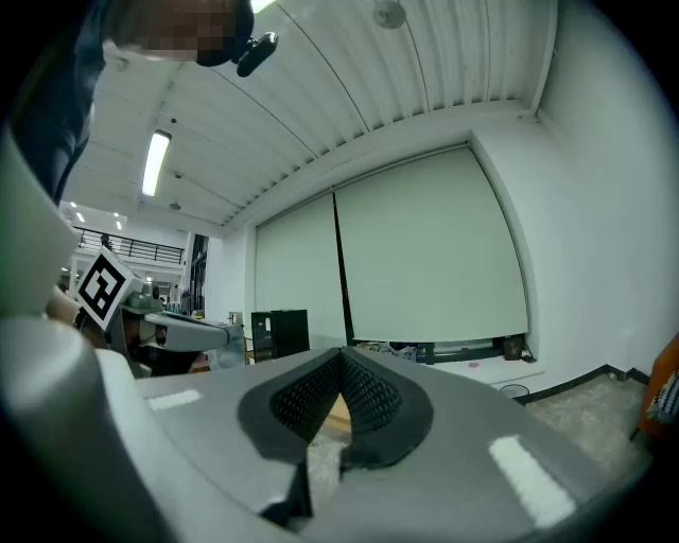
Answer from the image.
<question>The point at (x=355, y=173): less than 400 centimeters from camera? Return a boolean.</question>
<answer>True</answer>
<question>The point at (x=229, y=241): less than 500 centimeters from camera? Return a boolean.</question>
<answer>True</answer>
<question>The point at (x=194, y=252): less than 300 centimeters from camera? Return a boolean.</question>
<answer>False</answer>
<question>The point at (x=276, y=151): less than 400 centimeters from camera? Return a boolean.</question>
<answer>True</answer>
<question>The point at (x=394, y=347): less than 60 centimeters from camera? Return a boolean.</question>
<answer>False</answer>
<question>The point at (x=259, y=285): less than 200 centimeters from camera? Return a boolean.</question>
<answer>False</answer>
